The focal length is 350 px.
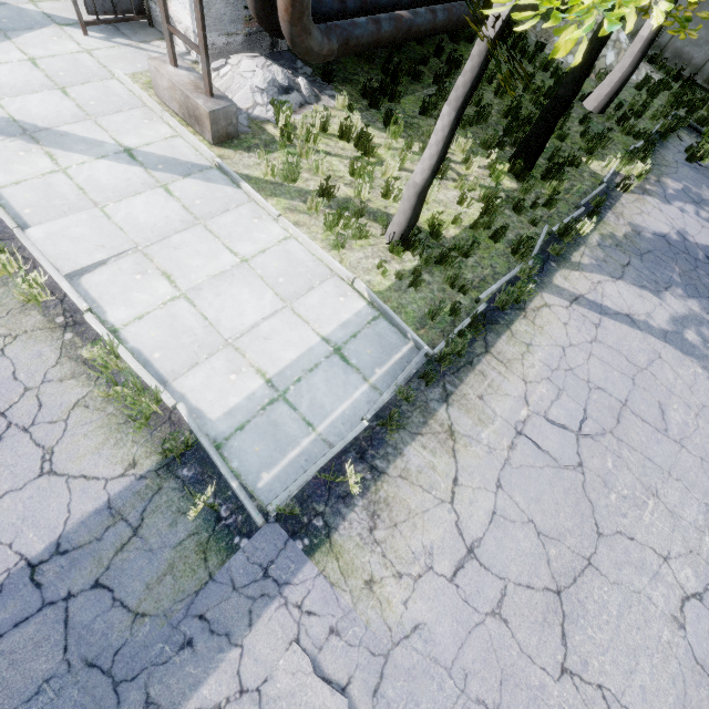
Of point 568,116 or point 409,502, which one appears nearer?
point 409,502

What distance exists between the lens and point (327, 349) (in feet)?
16.2

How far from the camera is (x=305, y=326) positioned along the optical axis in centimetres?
505

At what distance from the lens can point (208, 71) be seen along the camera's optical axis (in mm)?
5836

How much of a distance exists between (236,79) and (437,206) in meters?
4.77

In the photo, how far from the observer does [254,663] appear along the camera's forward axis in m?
3.21

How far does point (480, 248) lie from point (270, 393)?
15.8 feet

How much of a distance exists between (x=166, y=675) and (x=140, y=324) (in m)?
3.66

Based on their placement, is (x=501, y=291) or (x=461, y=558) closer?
(x=461, y=558)

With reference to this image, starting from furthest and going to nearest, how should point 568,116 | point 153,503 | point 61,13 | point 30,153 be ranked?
point 568,116 > point 61,13 > point 30,153 > point 153,503

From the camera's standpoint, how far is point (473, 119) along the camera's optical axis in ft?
28.8

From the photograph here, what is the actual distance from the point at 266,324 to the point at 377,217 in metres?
3.09

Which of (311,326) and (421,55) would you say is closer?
(311,326)

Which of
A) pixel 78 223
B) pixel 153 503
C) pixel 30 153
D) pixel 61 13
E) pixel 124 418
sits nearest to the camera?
pixel 153 503

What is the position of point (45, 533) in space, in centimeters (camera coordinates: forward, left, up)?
(333, 290, -168)

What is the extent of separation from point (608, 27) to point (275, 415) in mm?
4352

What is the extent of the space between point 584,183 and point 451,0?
6642mm

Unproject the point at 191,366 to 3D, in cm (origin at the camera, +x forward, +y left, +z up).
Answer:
(441, 203, -14)

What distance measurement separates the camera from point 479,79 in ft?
13.9

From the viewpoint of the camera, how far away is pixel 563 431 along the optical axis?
5102mm

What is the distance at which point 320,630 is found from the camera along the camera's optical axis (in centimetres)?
343

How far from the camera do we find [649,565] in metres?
4.46

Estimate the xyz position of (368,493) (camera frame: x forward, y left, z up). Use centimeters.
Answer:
(414, -16, -162)
